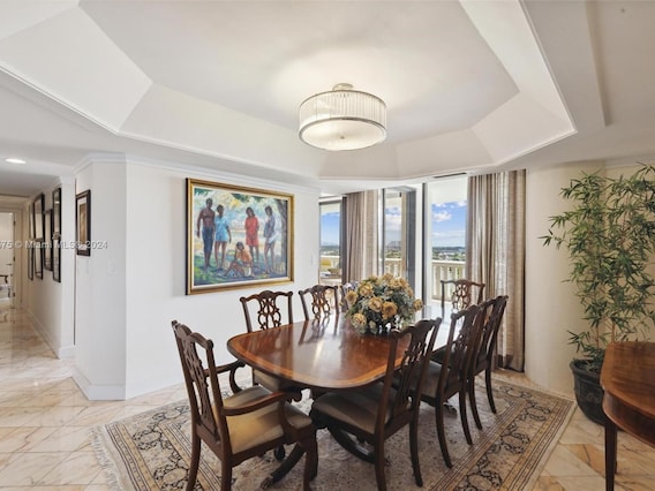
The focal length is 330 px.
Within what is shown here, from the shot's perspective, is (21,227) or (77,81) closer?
(77,81)

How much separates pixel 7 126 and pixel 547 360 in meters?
5.11

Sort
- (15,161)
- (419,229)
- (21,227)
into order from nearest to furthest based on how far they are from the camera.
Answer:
(15,161) < (419,229) < (21,227)

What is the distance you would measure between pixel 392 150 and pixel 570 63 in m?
2.39

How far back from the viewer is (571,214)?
277 centimetres

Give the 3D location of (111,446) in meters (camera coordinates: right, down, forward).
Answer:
(-1.52, 1.42, 2.30)

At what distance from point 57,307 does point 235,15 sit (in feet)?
14.8

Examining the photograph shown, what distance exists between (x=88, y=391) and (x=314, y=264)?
293 centimetres

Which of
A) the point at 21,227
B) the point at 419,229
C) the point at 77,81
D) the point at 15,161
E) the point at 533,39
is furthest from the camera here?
the point at 21,227

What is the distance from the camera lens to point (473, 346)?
7.79 ft

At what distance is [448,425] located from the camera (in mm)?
2582

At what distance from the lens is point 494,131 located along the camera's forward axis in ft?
9.81

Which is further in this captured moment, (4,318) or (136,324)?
(4,318)

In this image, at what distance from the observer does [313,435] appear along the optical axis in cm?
177

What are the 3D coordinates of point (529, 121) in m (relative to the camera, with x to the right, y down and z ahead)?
(1.63, -1.00, 2.62)

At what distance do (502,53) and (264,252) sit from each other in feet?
10.3

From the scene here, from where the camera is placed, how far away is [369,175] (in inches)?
162

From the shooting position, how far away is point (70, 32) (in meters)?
1.73

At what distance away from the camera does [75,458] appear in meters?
2.19

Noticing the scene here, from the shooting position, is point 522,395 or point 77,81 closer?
point 77,81

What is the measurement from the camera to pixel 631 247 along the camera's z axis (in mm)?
2624

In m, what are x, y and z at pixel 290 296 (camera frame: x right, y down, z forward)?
(-0.36, 0.49, 3.12)

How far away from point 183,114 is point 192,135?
21 cm
